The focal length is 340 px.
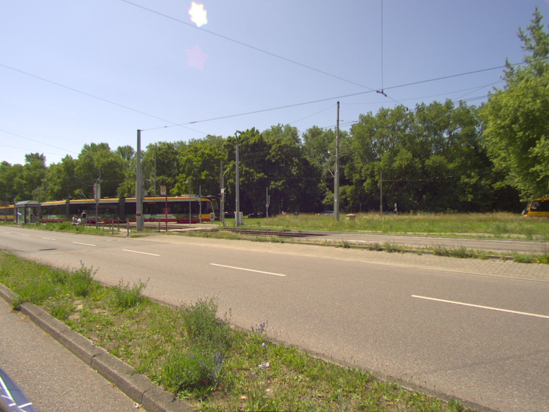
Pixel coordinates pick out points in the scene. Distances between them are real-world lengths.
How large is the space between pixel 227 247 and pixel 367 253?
6.43m

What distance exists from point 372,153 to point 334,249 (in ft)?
213

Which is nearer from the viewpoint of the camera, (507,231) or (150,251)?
(150,251)

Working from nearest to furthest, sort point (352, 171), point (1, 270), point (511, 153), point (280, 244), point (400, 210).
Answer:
point (1, 270), point (280, 244), point (511, 153), point (400, 210), point (352, 171)

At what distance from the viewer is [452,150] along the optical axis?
71.5m

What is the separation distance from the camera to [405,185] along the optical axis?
70347mm

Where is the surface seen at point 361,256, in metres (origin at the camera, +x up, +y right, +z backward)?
(-1.69, 2.98, -11.88)

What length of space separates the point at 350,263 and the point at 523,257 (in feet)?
15.9

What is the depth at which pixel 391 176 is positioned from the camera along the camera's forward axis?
6867 centimetres

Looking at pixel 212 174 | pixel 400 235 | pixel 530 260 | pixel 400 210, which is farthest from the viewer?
pixel 400 210

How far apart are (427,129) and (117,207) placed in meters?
60.8

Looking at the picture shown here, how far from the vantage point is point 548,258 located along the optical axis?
9559mm

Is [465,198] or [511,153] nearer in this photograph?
[511,153]

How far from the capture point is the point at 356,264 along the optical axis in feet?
33.9

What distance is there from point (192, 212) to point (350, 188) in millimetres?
42669

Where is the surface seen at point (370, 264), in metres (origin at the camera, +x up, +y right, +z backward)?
(-1.71, 2.91, -10.40)

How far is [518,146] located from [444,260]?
2677cm

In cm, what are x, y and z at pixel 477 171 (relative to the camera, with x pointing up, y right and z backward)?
(628, 3837, -6556)

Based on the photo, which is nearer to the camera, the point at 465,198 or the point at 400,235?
the point at 400,235

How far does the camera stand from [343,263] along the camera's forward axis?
1043 centimetres

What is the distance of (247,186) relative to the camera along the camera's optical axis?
5931cm

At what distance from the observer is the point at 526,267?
918 centimetres

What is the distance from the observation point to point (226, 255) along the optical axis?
40.9 ft
